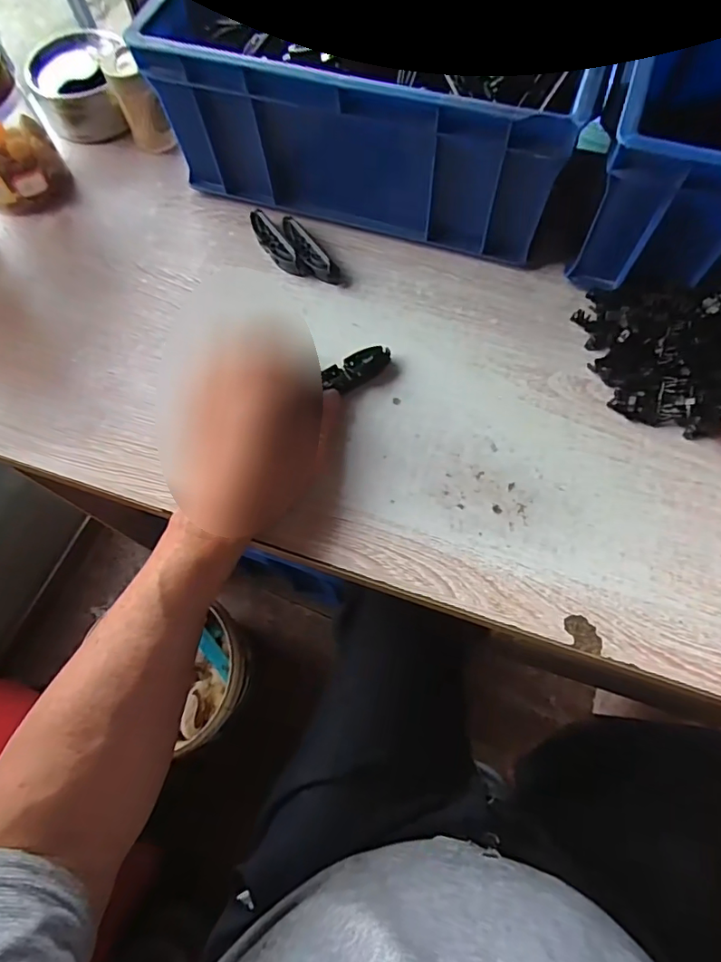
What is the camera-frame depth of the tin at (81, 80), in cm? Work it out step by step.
Edge pixels: (80, 28), (80, 144)
Actual size across the view: about 11.7 cm
Size in the image = 144 - 28 = 116 px
Focal length: about 510 px
Depth = focal length * actual size / size in the image = 510 * 11.7 / 116 = 51.4 cm
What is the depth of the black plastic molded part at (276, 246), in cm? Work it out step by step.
Edge pixels: (250, 211), (300, 276)
Actual size across the view: about 7.3 cm
Size in the image = sqrt((300 - 250)^2 + (276 - 211)^2) = 82 px
Depth = focal length * actual size / size in the image = 510 * 7.3 / 82 = 45.4 cm
